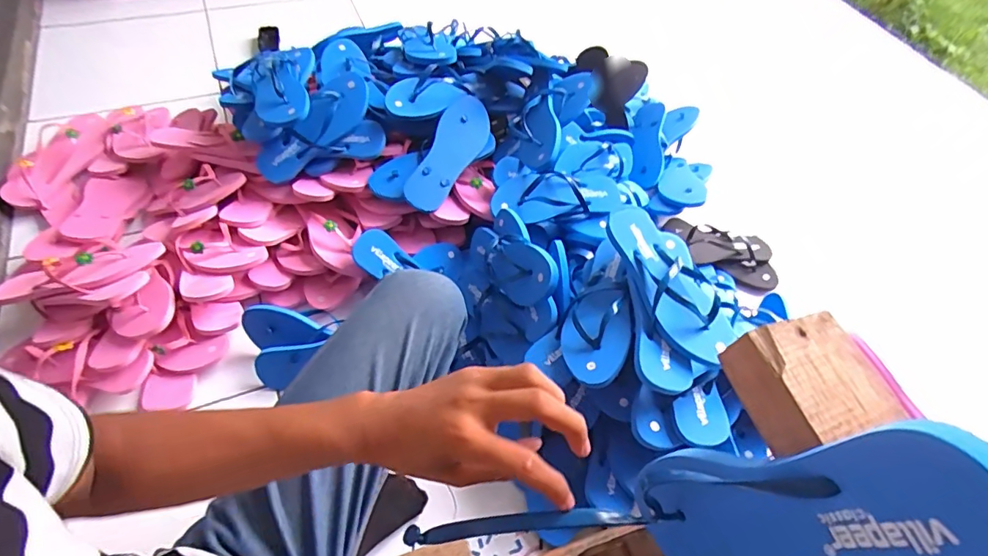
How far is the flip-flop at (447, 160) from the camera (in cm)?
90.1
